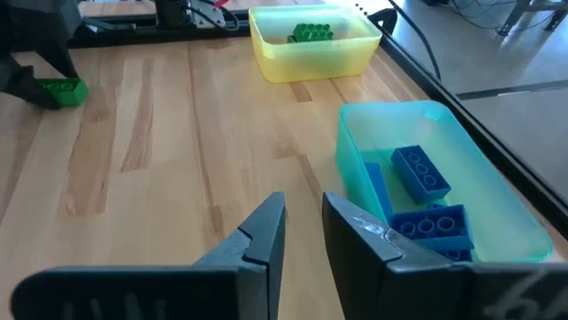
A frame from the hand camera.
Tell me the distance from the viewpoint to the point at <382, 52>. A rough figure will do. Looks like 53 centimeters.
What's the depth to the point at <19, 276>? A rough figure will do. Approximately 24 centimeters.
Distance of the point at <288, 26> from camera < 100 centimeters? Yes.
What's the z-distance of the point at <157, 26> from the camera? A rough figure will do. Its depth is about 49 centimeters.
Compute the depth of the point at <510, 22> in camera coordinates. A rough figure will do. About 266 centimeters from the camera.
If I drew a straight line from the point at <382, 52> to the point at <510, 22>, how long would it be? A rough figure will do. Just about 307 centimeters.
